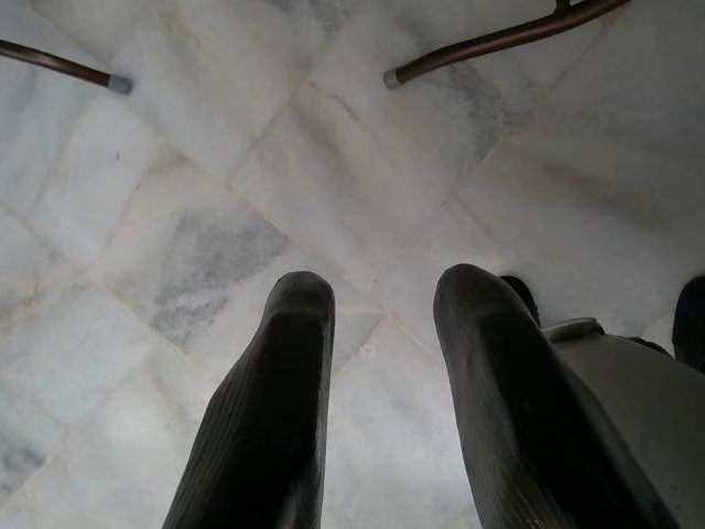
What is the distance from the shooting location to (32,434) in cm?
76.9

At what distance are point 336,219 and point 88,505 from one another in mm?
647

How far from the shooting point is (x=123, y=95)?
0.73 m

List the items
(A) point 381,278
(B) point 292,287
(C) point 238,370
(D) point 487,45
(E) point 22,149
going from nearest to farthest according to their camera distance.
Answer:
(C) point 238,370 → (B) point 292,287 → (D) point 487,45 → (A) point 381,278 → (E) point 22,149

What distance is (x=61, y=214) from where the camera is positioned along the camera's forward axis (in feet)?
2.47

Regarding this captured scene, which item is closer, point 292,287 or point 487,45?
point 292,287

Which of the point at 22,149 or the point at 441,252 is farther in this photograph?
the point at 22,149

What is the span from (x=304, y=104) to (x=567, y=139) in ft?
1.27

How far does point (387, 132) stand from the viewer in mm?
665

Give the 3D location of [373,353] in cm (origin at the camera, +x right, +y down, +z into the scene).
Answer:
(2.8, 13.7, 67.2)

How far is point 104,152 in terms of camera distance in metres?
0.74

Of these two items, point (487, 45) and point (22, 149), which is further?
point (22, 149)

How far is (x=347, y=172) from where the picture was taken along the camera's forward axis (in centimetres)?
67.4

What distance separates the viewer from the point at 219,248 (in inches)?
27.82

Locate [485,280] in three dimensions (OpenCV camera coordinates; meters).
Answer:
(0.027, 0.004, 0.092)

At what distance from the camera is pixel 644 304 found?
0.62 metres

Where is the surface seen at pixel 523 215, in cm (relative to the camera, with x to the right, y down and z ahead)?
(24.2, -6.7, 64.0)

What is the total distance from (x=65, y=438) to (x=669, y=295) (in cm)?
97.9

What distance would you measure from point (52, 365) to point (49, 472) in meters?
0.19

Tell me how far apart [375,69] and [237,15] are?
0.779 feet

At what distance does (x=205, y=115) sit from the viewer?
707mm

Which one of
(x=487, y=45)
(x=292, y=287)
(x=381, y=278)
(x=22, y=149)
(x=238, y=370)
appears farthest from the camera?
(x=22, y=149)

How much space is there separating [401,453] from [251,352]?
663 millimetres
